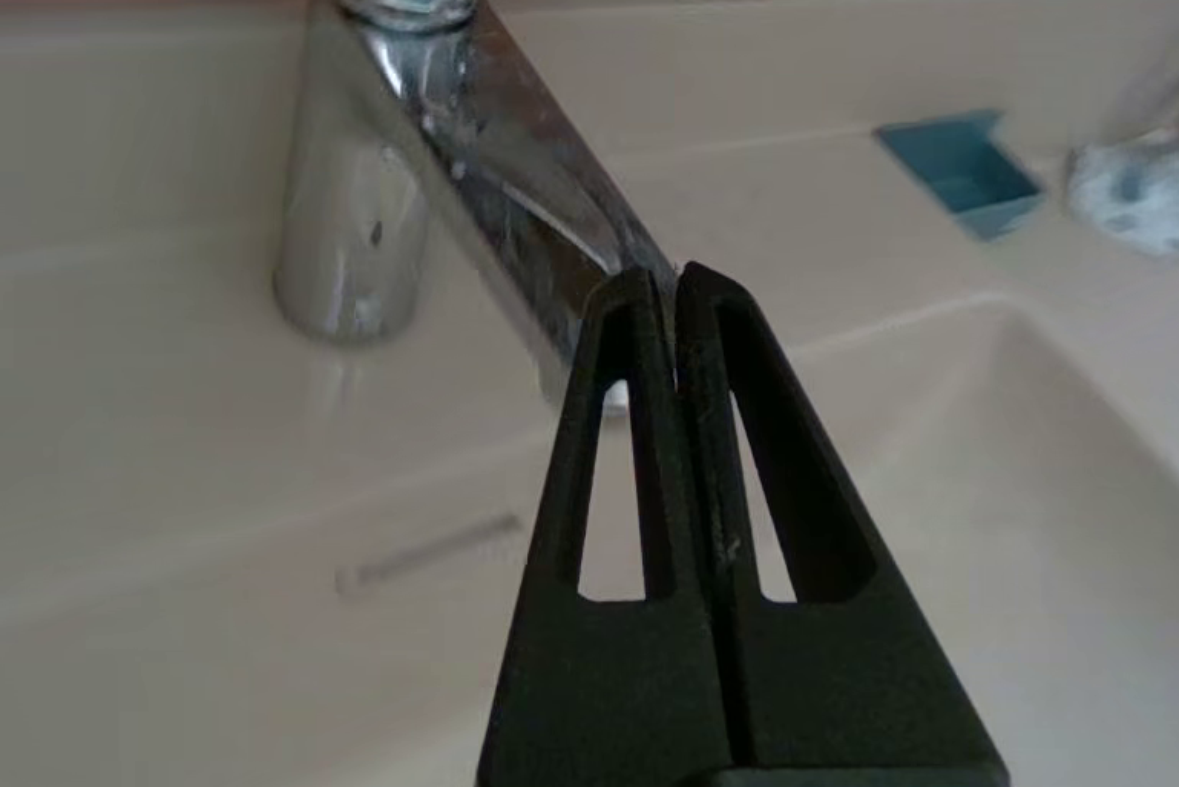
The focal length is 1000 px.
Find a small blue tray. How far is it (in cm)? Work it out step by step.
Position in the image: (948, 152)
Endpoints: (934, 120), (1027, 214)
Apparent size = √((1027 - 934)² + (214 - 120)²) = 132 px
True size ≈ 7.3 cm
Depth = focal length × true size / apparent size = 1000 × 7.3 / 132 = 55.3 cm
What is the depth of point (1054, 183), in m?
0.636
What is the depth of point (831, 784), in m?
0.065
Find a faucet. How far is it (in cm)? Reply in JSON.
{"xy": [430, 129], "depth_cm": 25.0}
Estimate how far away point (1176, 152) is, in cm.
66.5
